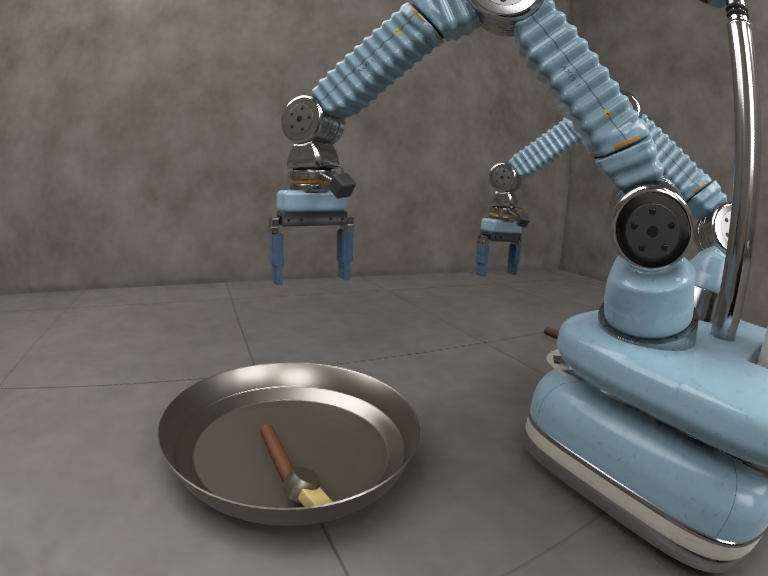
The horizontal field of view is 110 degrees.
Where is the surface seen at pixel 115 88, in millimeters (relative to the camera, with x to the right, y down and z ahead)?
(-1194, -887, 1338)

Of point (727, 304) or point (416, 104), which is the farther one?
point (416, 104)

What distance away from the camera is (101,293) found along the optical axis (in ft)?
4.779

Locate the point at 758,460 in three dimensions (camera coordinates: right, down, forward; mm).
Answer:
(410, 189, 269)

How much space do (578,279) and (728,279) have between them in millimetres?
2119

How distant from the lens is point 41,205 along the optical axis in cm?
130.3

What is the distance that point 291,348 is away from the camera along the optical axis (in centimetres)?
109.8

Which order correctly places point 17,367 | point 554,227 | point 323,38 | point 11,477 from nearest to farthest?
point 11,477, point 17,367, point 323,38, point 554,227

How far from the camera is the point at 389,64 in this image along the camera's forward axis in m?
0.448

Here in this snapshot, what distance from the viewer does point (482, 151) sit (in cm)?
225.6

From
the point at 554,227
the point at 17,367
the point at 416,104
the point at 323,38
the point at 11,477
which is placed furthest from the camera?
the point at 554,227

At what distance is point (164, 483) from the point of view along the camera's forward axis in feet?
1.671

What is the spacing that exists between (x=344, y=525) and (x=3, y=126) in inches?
81.78

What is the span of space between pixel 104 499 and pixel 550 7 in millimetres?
900

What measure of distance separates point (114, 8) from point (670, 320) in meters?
2.224

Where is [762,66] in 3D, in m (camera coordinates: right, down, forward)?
(2.040, -1.194, 1.206)

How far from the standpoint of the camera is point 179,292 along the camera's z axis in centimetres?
157.0

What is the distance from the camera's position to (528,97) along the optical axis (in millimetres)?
2320

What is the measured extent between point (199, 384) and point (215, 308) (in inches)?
29.53

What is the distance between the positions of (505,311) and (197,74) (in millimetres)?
1721

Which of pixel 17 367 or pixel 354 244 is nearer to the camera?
pixel 17 367

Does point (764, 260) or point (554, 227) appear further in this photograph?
point (554, 227)

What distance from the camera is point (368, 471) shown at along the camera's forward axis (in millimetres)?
602
